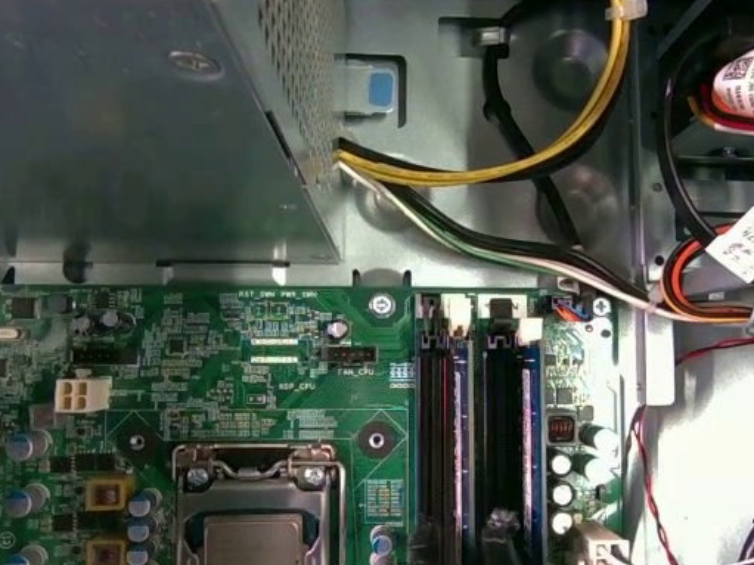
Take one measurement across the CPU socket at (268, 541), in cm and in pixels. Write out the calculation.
Real size ≈ 5.0 cm
Edge pixels: (179, 543), (344, 540)
Size in the image = sqrt((344 - 179)^2 + (543 - 540)^2) = 165 px
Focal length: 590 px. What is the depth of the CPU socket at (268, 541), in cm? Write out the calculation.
Distance = focal length * real size / size in the image = 590 * 5.0 / 165 = 17.9 cm
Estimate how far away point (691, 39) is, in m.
0.184
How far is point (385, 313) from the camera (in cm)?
19.1
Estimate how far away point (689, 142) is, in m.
0.196
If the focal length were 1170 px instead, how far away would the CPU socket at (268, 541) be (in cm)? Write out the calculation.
Distance = focal length * real size / size in the image = 1170 * 5.0 / 165 = 35.5 cm
